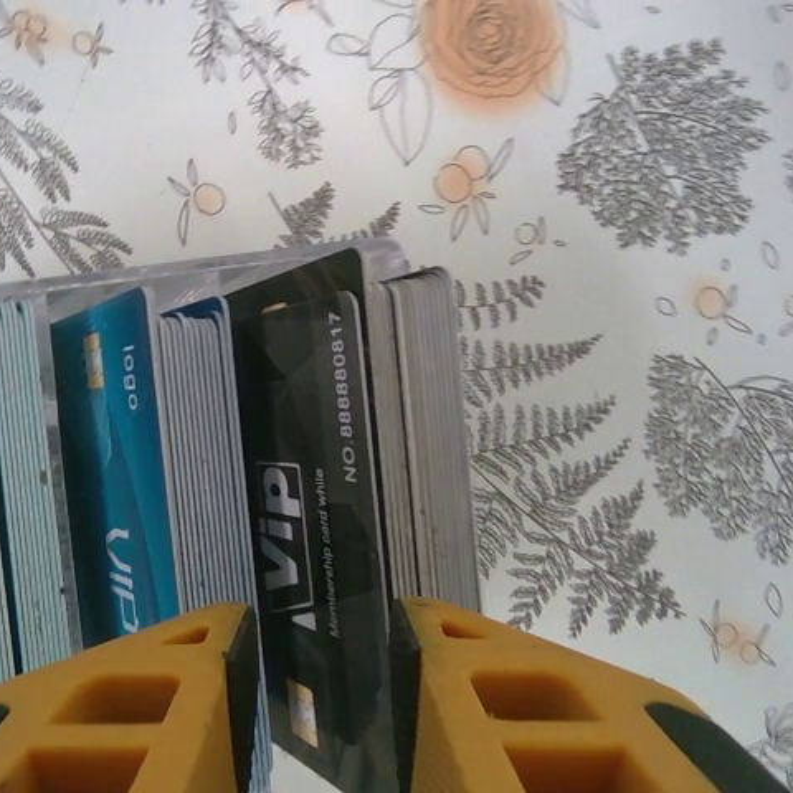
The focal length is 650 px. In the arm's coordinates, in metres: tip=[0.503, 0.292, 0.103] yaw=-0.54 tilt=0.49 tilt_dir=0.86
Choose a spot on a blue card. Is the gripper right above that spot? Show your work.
Blue card: pixel (113, 479)
Spot straight below the gripper: (315, 599)
Offset right in the picture ≈ -0.037 m
Offset up in the picture ≈ 0.019 m
Picture right, in the arm's axes = (cos(yaw), sin(yaw)) = (cos(-0.54), sin(-0.54)) = (0.858, -0.514)
Picture up, in the arm's axes = (-sin(yaw), cos(yaw)) = (0.514, 0.858)
Move = offset right * picture right + offset up * picture up = -0.037 * (0.858, -0.514) + 0.019 * (0.514, 0.858) = (-0.022, 0.035) m
Target = tip + move = (0.503, 0.292) + (-0.022, 0.035) = (0.481, 0.327) m
Length of the move = sqrt((-0.022)^2 + 0.035^2) = 0.041 m
Lined up (within 0.02 m)? 0.041 >= 0.02, so no
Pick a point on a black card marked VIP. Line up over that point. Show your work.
Black card marked VIP: pixel (319, 479)
Spot straight below the gripper: (315, 599)
Offset right in the picture ≈ 0.001 m
Offset up in the picture ≈ 0.020 m
Picture right, in the arm's axes = (cos(yaw), sin(yaw)) = (cos(-0.54), sin(-0.54)) = (0.858, -0.514)
Picture up, in the arm's axes = (-sin(yaw), cos(yaw)) = (0.514, 0.858)
Move = offset right * picture right + offset up * picture up = 0.001 * (0.858, -0.514) + 0.020 * (0.514, 0.858) = (0.011, 0.017) m
Target = tip + move = (0.503, 0.292) + (0.011, 0.017) = (0.514, 0.309) m
Length of the move = sqrt(0.011^2 + 0.017^2) = 0.02025 m
Lined up before moving (within 0.02 m)? 0.02025 >= 0.02, so no
